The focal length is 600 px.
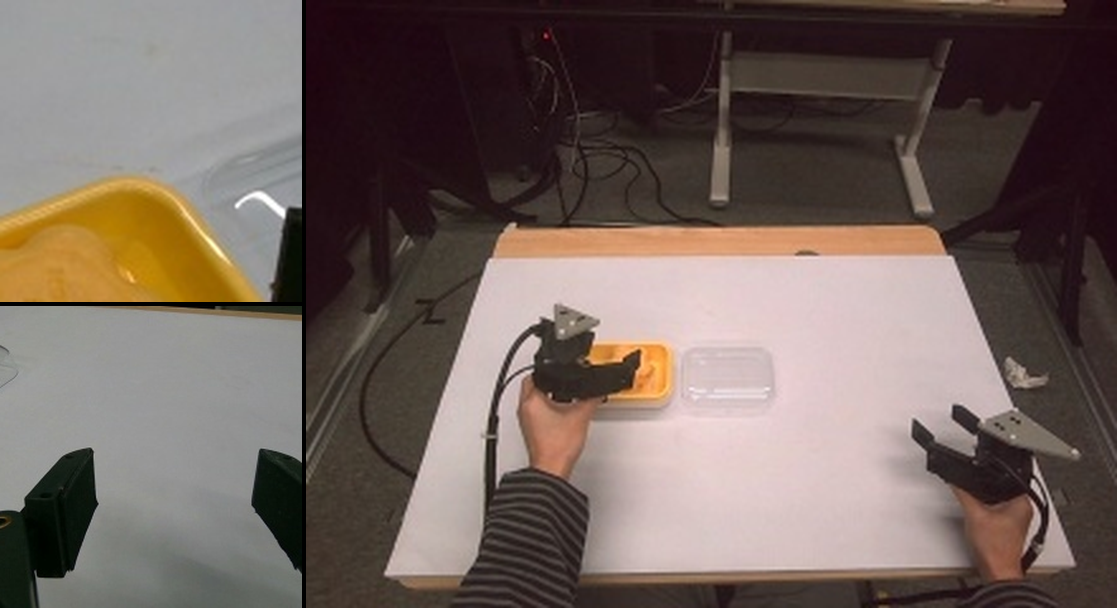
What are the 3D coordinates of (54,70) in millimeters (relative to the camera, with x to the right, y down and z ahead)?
(-43, -35, 264)

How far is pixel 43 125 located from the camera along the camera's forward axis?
0.796 feet

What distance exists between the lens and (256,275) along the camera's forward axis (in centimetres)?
21.8

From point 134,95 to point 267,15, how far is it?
92 millimetres

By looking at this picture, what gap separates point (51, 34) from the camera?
279 millimetres

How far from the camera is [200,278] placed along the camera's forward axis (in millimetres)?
179

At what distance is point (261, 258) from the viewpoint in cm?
22.4

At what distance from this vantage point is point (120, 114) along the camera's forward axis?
25.5cm

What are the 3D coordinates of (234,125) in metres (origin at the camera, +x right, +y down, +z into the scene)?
(0.032, -0.010, 0.264)

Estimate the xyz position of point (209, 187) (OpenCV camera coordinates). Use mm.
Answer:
(21, 14, 240)

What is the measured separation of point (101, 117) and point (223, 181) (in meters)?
0.06

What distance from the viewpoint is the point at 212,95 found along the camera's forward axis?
0.898ft

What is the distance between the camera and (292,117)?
275 mm

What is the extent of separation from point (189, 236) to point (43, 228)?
4.4 cm

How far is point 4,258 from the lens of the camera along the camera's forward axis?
15.0 cm
